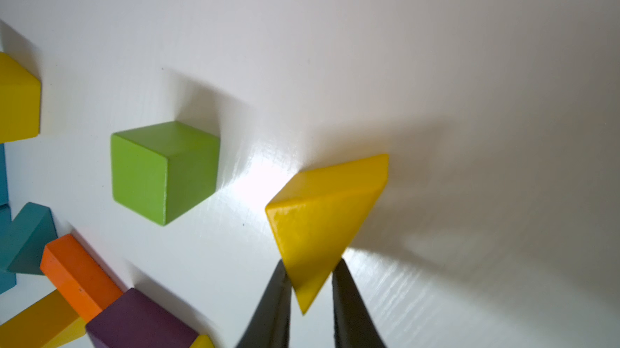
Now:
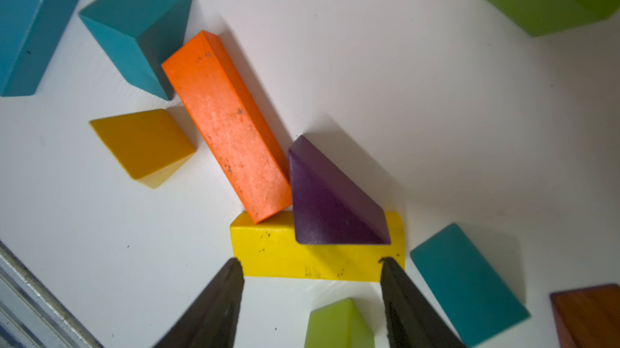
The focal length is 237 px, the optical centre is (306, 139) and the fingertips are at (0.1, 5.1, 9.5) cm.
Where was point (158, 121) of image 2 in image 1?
[48, 302]
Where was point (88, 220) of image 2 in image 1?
out of view
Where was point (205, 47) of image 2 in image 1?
[50, 255]
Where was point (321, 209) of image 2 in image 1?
out of view
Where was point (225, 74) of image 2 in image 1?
[64, 267]
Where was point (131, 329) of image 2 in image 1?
out of view
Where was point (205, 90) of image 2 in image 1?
[60, 279]
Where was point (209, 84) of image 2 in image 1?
[60, 275]
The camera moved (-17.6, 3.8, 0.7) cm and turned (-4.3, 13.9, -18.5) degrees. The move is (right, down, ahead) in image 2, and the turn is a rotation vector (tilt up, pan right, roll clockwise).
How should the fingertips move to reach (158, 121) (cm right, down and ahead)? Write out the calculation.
Same point in image 1: (48, 302)
Lens distortion: small
Corrected for the turn = (48, 302) rotated by (4.3, -13.9, 18.5) degrees = (-169, 207)
Disparity in x = -169 − 158 = -327 px
Pixels from centre = -169 − 306 = -475 px
Depth = (focal length × move right − pixels from centre × move ahead) / disparity = (237 × (-17.6) − (-475) × 0.7) / (-327) = (-4171.2 − (-332.5)) / (-327) = -3838.7 / (-327) = 11.7 cm
Right of the camera = (x − centre x) × depth / focal length = (158 − 306) × 11.7 / 237 = -7.3 cm
Down from the camera = (y − centre y) × depth / focal length = (121 − 139) × 11.7 / 237 = -0.9 cm
Offset = (right, down, depth) − fingertips = (-7.3, -0.9, 11.7) − (0.1, 5.1, 9.5) = (-7.4, -6.0, 2.2) cm
Is that point where the fingertips would close? no
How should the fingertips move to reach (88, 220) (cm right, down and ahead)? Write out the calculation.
Same point in image 1: out of view, so can't triangulate
Estimated depth ≈ 15.7 cm
Right of the camera ≈ -14.6 cm
Down from the camera ≈ 5.1 cm
Offset = (right, down, depth) − fingertips = (-14.6, 5.1, 15.7) − (0.1, 5.1, 9.5) = (-14.7, 0.0, 6.2) cm
Is that point where the fingertips would close? no
